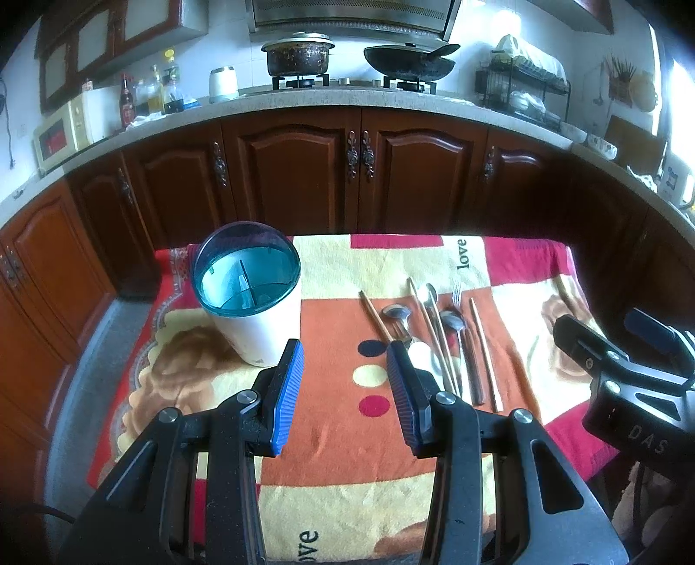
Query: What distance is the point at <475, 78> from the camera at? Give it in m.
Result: 0.916 m
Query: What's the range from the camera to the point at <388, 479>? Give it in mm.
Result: 217 mm
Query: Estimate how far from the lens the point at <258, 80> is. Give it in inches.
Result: 36.4 in
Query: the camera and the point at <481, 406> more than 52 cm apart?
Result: nope
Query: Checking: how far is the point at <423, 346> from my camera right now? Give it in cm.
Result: 33.1 cm
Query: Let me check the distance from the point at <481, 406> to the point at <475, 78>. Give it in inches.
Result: 56.4 in
